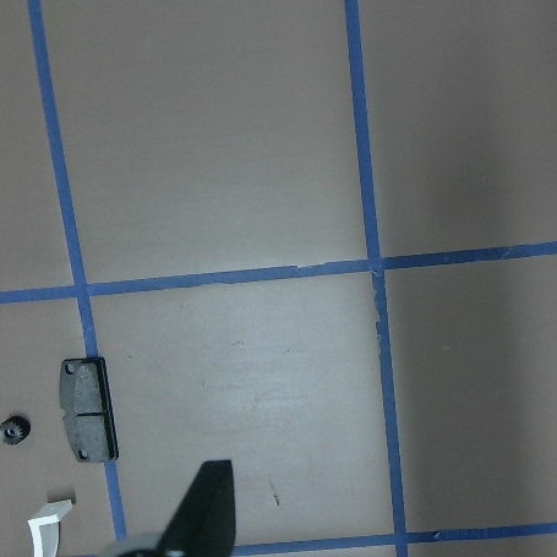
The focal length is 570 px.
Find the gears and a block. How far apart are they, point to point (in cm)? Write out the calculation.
Gears: at (14, 430), depth ≈ 47.6 cm
Block: at (91, 408), depth ≈ 46.3 cm
Offset in the image plane ≈ 7.5 cm
Depth offset = 47.6 - 46.3 = 1.3 cm
Straight-line distance = sqrt(offset in the image plane^2 + depth offset^2) = sqrt(7.5^2 + 1.3^2) = 7.6 cm
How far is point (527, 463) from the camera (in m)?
0.476
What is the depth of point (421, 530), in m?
0.487
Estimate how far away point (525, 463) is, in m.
0.476
